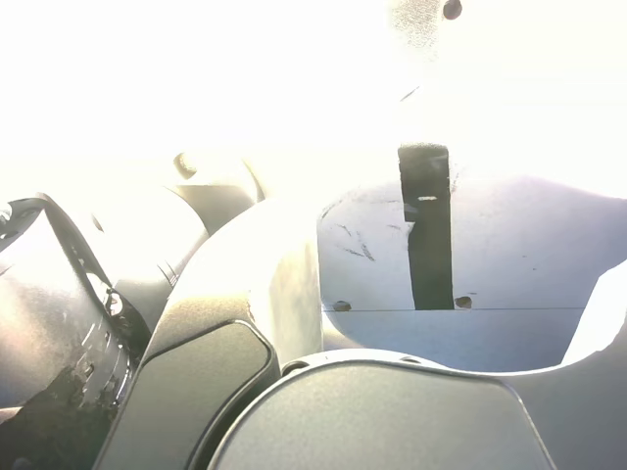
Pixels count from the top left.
Q1. what's the real distance pixel (156,413) to pixel (51,20)
[cm] Just the number.
A1. 17.5

Q2. Assess if pixel (471,362) is at a larger distance from the camera than pixel (307,38). Yes or no?
A2. yes

Q3. Which lies at the greater depth: pixel (156,413) or pixel (586,69)?
A3. pixel (586,69)

Q4. Give me the depth of pixel (543,178). [cm] Just the number.
A4. 15.7

Q5. Can you tell how far pixel (51,20) is from the camera? [cm] Just the number.
A5. 15.8

Q6. Need depth of pixel (428,136) from the camera. [cm] Just the number.
A6. 15.6

Q7. Between pixel (471,362) and pixel (543,178), how far is it? [cm] Just the number.
A7. 12.2

